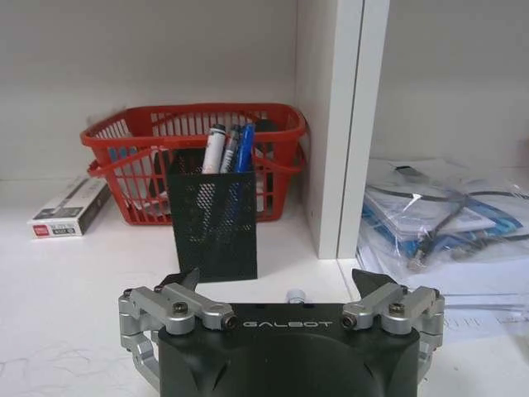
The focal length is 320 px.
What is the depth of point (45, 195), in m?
0.482
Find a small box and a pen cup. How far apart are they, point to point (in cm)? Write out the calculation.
Small box: pixel (70, 212), depth ~ 38.6 cm
Pen cup: pixel (213, 223), depth ~ 27.8 cm
Offset in the image plane ~ 18.8 cm
Depth offset = 38.6 - 27.8 = 10.8 cm
Total distance = sqrt(offset in the image plane**2 + depth offset**2) = sqrt(18.8**2 + 10.8**2) = 21.7 cm
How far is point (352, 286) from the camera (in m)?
0.297
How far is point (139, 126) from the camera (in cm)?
47.5
